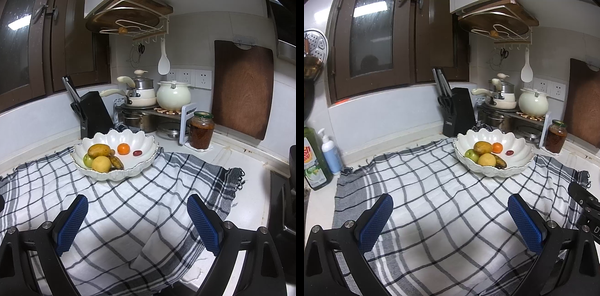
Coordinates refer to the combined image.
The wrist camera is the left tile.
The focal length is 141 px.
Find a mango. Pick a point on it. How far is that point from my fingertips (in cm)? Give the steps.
Where the fingertips would meet: pixel (138, 195), depth ≈ 12.9 cm
Mango: pixel (99, 150), depth ≈ 41.0 cm
Forward = object depth - fingertip depth = 41.0 - 12.9 = 28.1 cm
Right of the fingertips ≈ -11.5 cm
Down from the fingertips ≈ -5.5 cm
Distance = sqrt(forward^2 + right^2 + down^2) = sqrt(28.1^2 + (-11.5)^2 + (-5.5)^2) = 30.9 cm
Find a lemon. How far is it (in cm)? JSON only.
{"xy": [101, 163], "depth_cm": 38.5}
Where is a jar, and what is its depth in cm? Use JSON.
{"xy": [201, 129], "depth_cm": 49.4}
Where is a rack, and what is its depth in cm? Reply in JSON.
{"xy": [185, 124], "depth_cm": 53.6}
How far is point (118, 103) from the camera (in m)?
0.72
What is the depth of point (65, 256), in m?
0.20
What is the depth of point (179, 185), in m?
0.36
